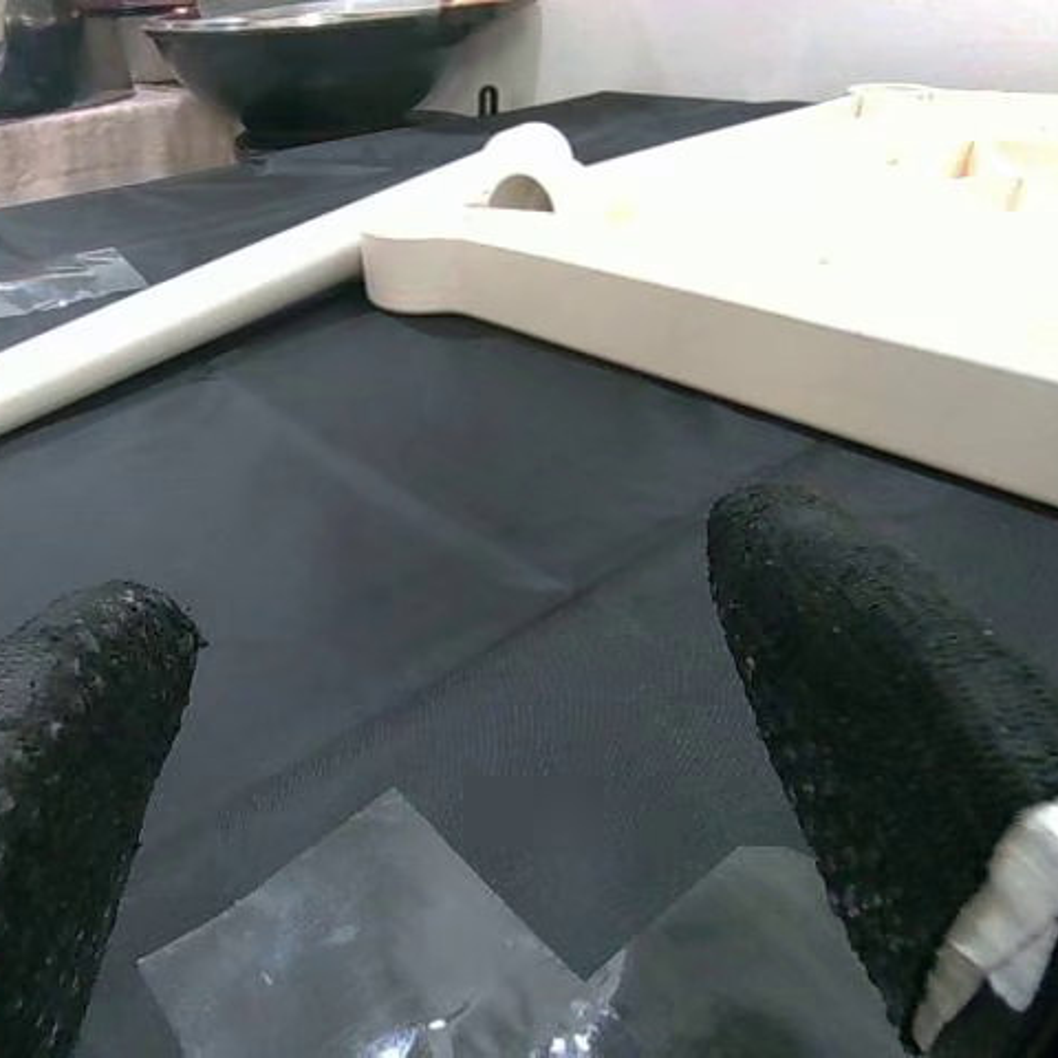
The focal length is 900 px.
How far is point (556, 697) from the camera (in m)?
0.19
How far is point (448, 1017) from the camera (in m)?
0.14
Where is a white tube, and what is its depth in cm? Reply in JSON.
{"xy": [71, 362], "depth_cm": 33.3}
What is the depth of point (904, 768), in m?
0.07
